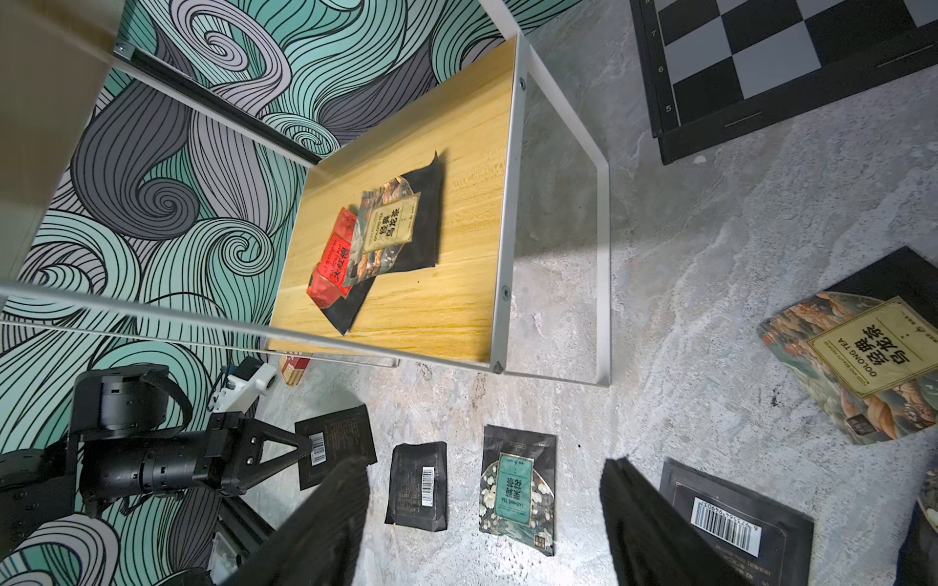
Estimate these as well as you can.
Suppose the tan-labelled sachet at (x=863, y=365) stays put and the gripper edges left from the camera's view. Does the gap between them shrink?
Answer:
no
With x increasing toward the image's left edge, which of the tan-labelled sachet at (x=863, y=365) or the teal sachet at (x=518, y=487) has the smaller x?
Answer:
the tan-labelled sachet
